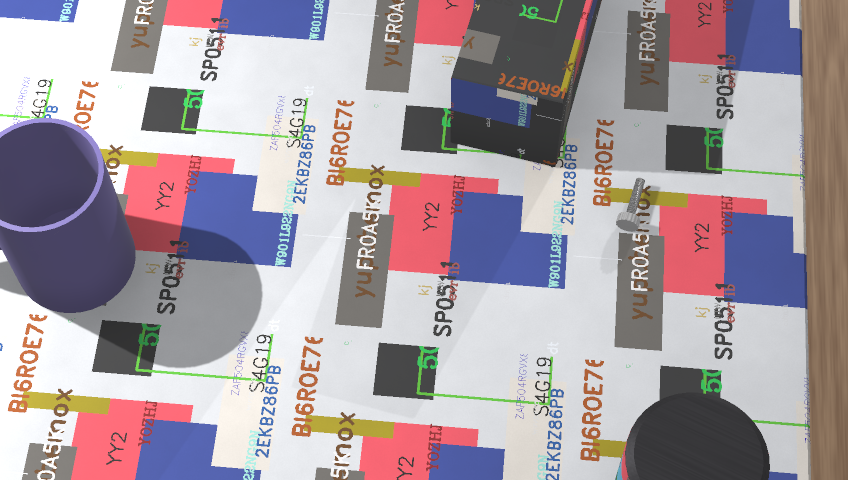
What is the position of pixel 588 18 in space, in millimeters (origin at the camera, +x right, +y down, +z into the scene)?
(102, -137, 985)

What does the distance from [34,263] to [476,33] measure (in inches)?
11.72

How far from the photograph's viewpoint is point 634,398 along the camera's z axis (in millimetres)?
945

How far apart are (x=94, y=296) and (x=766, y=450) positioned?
40.9cm

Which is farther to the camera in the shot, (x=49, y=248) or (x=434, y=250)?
(x=434, y=250)

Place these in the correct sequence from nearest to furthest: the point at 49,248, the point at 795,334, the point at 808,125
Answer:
the point at 49,248, the point at 795,334, the point at 808,125

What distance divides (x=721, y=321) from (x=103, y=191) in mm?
377

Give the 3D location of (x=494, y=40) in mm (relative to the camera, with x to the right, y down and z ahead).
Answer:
(43, -122, 970)

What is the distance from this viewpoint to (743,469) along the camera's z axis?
0.809m

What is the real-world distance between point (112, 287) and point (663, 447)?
35.7 centimetres

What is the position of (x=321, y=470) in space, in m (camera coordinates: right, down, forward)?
(-0.060, 0.134, 0.926)

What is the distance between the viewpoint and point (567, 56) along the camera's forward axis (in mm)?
964

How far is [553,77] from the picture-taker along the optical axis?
95.7cm

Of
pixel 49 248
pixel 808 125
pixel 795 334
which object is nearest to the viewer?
pixel 49 248

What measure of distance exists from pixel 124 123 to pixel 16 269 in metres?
0.142

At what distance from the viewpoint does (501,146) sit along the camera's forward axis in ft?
3.324

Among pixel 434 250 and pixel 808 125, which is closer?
pixel 434 250

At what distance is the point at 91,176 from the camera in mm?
958

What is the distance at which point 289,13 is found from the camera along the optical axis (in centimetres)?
107.5

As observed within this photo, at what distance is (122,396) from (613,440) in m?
0.292

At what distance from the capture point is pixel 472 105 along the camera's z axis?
0.980m

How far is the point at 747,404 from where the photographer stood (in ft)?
3.092
